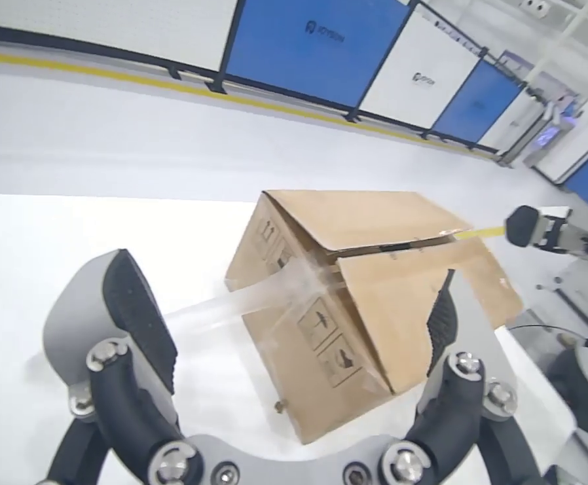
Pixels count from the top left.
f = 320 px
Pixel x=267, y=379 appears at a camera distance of 0.368 meters.
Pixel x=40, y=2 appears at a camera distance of 1.609 meters.
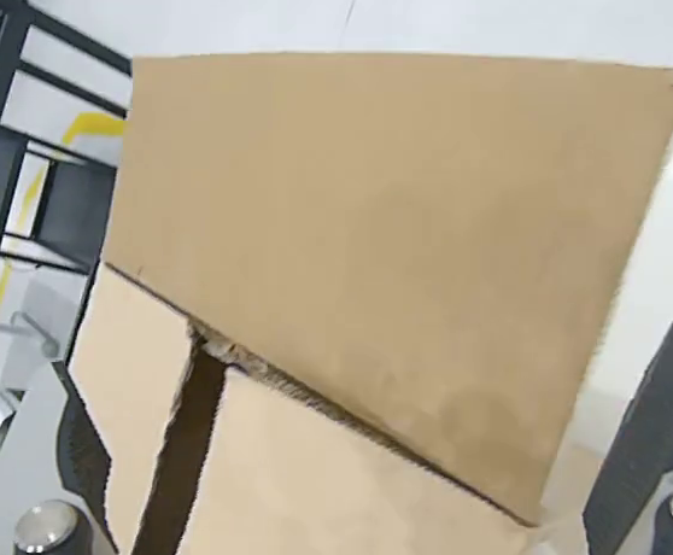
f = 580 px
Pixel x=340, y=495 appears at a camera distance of 0.176 meters.
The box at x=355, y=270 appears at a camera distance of 0.197 meters.
